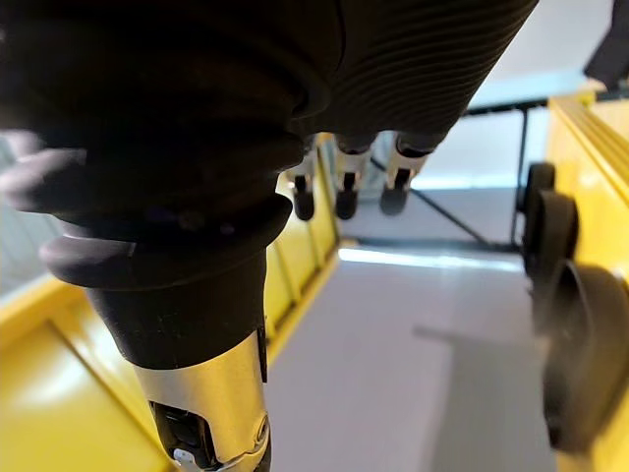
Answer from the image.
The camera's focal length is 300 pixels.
From the camera's viewpoint, the closer of the point at (265,108) and the point at (200,407) is the point at (265,108).
The image puts the point at (435,73) at a depth of 6.2 centimeters.
The depth at the point at (606,326) is 26.1 centimeters.
Seen from the camera, the point at (437,81) lies at a depth of 6.5 centimeters.
